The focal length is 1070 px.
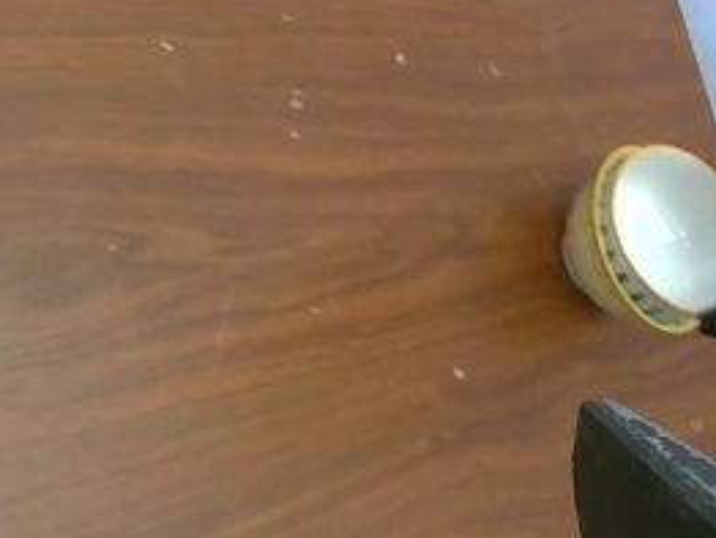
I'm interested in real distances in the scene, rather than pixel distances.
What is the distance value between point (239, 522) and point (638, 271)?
0.289 m

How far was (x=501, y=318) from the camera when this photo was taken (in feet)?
2.138

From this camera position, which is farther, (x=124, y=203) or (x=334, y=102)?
(x=334, y=102)

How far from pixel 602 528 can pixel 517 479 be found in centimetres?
50.5

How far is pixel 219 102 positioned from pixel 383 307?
0.144m

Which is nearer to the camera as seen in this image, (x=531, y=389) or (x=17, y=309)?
(x=17, y=309)

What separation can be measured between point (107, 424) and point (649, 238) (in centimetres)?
35.5

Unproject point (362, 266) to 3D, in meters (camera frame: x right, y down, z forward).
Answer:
(0.002, -0.002, 0.589)

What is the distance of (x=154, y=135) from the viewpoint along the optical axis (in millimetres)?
522

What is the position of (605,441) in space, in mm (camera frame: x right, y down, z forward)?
(31, 21, 134)

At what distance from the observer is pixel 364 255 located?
592 mm

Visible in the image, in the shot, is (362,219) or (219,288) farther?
(362,219)

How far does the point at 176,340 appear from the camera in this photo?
1.647ft

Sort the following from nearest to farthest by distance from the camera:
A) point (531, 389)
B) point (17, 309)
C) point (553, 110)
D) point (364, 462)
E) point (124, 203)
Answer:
point (17, 309)
point (124, 203)
point (364, 462)
point (531, 389)
point (553, 110)

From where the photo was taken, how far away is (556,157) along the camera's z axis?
2.388 feet

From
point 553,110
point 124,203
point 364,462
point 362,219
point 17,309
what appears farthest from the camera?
point 553,110

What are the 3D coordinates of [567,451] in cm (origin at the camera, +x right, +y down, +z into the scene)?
(12.8, 11.2, 66.1)

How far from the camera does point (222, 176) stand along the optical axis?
0.543 m

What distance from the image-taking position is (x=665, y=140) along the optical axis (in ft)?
2.699

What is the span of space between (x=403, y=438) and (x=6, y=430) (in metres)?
0.221

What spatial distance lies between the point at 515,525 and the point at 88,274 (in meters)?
0.290

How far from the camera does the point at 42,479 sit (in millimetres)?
443

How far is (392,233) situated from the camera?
0.610 meters
